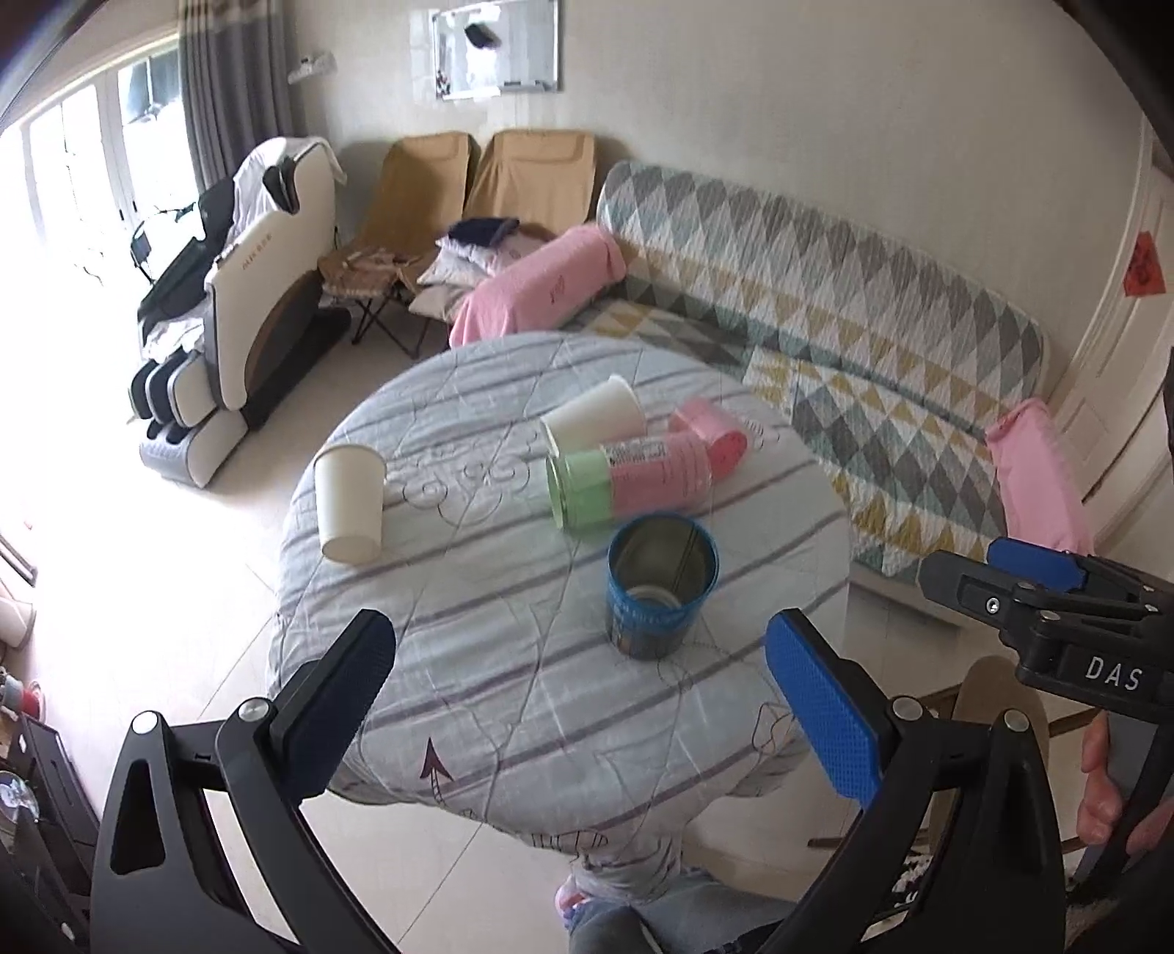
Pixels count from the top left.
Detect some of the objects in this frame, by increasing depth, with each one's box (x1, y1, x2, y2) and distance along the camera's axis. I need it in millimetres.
- blue mesh cup: [608, 513, 719, 660]; 313 mm
- white paper cup: [313, 444, 386, 565]; 351 mm
- green and pink bottle: [547, 431, 713, 529]; 357 mm
- pink cup: [668, 398, 748, 481]; 400 mm
- white paper cup: [541, 375, 646, 456]; 415 mm
- pink towel: [449, 224, 626, 348]; 1065 mm
- patterned sofa: [572, 161, 1047, 583]; 1089 mm
- massage chair: [129, 139, 350, 488]; 1169 mm
- tan folding chair: [464, 130, 596, 238]; 1371 mm
- pillow: [409, 284, 469, 324]; 1372 mm
- pillow: [418, 248, 489, 288]; 1378 mm
- pillow: [438, 233, 546, 277]; 1387 mm
- tan folding chair: [318, 132, 472, 358]; 1604 mm

